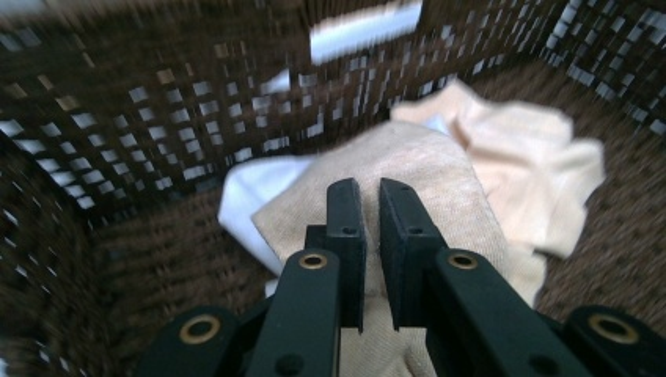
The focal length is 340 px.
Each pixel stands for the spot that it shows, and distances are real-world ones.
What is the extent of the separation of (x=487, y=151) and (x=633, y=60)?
0.468ft

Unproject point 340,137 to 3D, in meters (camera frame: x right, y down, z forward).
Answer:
(0.005, -0.036, 0.239)

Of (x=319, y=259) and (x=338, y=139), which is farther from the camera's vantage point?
(x=338, y=139)

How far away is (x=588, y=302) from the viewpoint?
182 mm

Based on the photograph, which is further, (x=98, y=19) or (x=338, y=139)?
(x=338, y=139)

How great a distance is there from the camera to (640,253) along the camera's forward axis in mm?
198

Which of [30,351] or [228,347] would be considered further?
[30,351]

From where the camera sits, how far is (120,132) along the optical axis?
164 mm

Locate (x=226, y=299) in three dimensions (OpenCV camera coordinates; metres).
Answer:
(-0.055, 0.057, 0.176)

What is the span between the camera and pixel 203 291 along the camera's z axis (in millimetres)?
178

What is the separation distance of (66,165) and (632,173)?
1.109 ft

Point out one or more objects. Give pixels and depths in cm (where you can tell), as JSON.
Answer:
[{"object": "white cloth", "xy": [250, 189], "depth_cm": 19.4}, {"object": "tan cloth", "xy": [440, 181]}]

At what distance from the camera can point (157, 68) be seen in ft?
0.496

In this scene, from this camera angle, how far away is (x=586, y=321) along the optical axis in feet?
0.183

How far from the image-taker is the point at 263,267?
18.5 centimetres

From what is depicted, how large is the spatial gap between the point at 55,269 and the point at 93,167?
0.054 m

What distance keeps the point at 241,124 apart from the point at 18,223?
0.350 ft

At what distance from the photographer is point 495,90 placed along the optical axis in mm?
271
